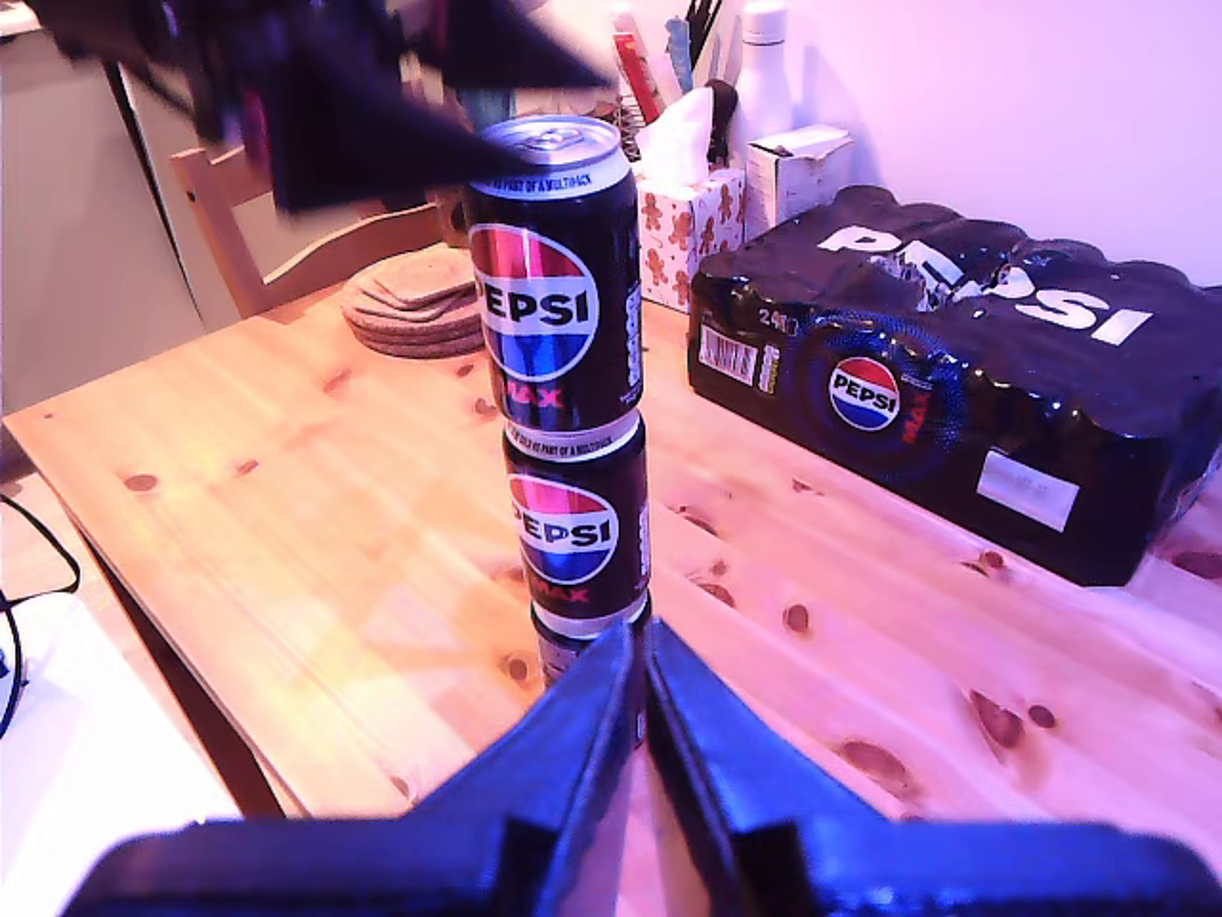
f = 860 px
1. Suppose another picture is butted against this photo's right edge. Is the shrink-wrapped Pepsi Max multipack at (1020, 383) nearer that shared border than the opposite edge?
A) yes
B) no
A
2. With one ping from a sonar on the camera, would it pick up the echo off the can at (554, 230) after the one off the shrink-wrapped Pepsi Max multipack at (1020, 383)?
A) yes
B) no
B
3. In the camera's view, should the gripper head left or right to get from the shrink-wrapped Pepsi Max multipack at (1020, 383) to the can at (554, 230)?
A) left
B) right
A
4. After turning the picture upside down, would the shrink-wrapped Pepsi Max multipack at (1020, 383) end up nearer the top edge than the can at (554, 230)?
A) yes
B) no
A
